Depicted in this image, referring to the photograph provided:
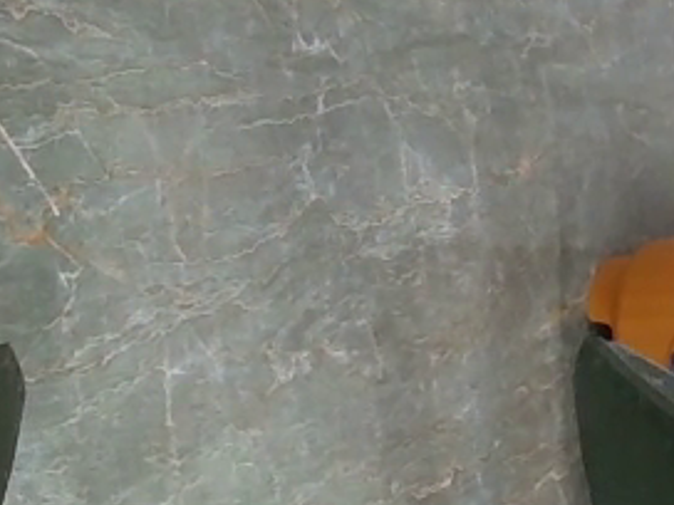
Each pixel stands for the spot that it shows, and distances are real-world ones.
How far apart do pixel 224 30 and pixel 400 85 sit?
0.130 metres

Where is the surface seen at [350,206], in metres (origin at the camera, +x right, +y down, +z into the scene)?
(0.006, -0.023, 0.488)

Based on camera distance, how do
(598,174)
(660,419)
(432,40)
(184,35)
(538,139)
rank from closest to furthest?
(660,419) < (184,35) < (432,40) < (538,139) < (598,174)

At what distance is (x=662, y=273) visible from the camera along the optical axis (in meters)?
0.643

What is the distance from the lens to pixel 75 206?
0.363m

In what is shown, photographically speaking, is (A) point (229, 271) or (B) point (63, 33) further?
(A) point (229, 271)

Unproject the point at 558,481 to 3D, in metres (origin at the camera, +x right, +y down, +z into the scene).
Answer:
(0.141, 0.147, 0.626)

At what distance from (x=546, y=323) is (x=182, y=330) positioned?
0.304 m

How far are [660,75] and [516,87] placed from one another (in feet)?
0.779

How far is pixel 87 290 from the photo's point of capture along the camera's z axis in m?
0.365

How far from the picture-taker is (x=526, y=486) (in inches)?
23.47

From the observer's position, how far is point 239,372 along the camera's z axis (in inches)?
16.58

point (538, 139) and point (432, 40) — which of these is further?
point (538, 139)

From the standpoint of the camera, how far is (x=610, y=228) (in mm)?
711

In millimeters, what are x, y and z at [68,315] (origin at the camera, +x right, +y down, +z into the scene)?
(-100, 23, 358)

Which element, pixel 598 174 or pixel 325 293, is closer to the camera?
pixel 325 293

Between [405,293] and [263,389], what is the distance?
115 mm

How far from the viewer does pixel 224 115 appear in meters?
0.425

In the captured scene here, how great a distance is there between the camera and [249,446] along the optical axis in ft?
1.389

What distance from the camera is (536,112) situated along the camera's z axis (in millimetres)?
638

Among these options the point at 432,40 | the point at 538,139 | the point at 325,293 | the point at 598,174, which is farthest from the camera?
the point at 598,174

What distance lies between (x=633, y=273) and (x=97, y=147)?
413 millimetres

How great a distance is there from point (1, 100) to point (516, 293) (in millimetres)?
358
